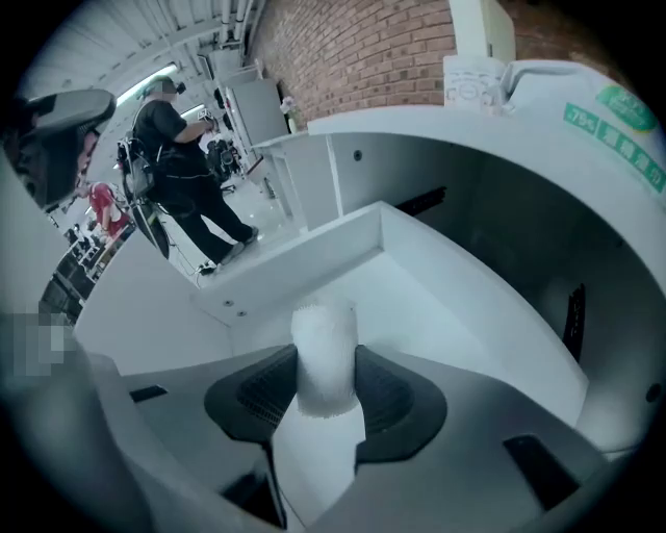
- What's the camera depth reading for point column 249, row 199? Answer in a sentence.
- The range from the camera to point column 249, row 199 is 2.082 metres.
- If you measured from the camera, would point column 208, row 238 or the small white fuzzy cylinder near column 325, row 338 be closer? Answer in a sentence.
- Weighing point column 208, row 238 against the small white fuzzy cylinder near column 325, row 338 for camera distance, the nearer is the small white fuzzy cylinder near column 325, row 338.
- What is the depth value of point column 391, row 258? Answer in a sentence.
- Point column 391, row 258 has a depth from the camera of 0.255 metres.
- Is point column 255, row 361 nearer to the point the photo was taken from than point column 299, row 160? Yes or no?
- Yes
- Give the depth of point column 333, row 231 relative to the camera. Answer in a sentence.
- The z-distance from the camera to point column 333, row 231 is 0.214 metres.
